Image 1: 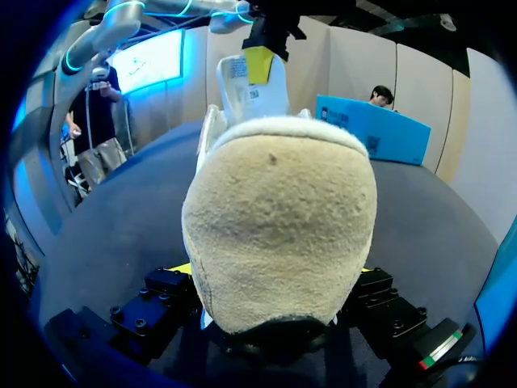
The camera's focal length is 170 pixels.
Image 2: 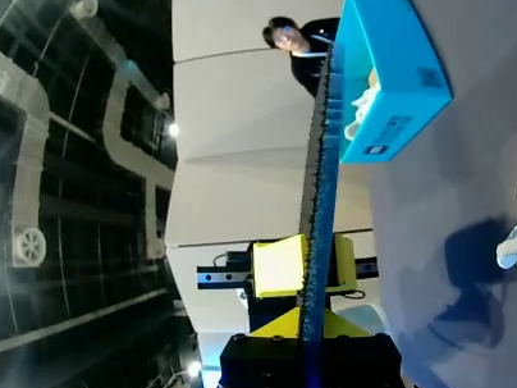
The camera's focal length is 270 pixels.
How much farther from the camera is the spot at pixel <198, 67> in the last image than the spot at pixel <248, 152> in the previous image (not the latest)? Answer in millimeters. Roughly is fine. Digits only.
1898
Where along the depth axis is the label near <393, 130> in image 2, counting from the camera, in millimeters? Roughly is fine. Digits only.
495
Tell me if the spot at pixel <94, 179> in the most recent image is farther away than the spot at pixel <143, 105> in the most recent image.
no
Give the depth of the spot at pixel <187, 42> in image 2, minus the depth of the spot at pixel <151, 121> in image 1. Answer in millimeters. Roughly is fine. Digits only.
385
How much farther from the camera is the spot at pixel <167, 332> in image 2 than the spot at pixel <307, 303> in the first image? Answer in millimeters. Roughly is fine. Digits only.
5571
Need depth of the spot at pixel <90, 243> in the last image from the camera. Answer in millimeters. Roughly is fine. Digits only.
4059
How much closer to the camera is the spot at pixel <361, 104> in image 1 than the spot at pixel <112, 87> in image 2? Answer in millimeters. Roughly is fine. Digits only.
3955
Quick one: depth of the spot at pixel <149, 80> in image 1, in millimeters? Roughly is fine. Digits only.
1204
